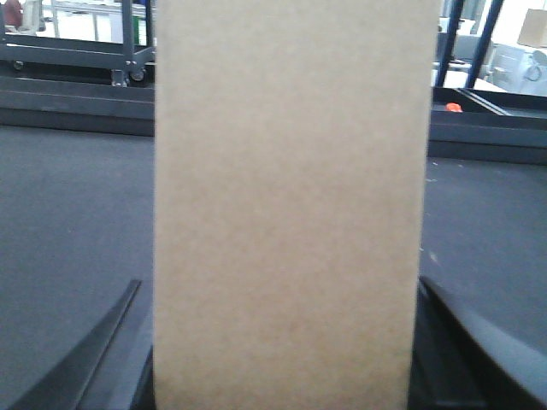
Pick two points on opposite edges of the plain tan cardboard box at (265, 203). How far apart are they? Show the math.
Real size ≈ 5.2 cm
Edges: (155, 203), (422, 205)
Size in pixels = √((422 − 155)² + (205 − 203)²) = 267 px
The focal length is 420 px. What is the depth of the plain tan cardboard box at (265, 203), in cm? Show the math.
Depth = focal length × real size / size in pixels = 420 × 5.2 / 267 = 8.2 cm
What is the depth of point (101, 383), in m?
0.073
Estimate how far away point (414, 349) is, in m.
0.084
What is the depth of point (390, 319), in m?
0.083
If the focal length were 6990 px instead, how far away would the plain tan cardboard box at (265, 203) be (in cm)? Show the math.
Depth = focal length × real size / size in pixels = 6990 × 5.2 / 267 = 136.1 cm
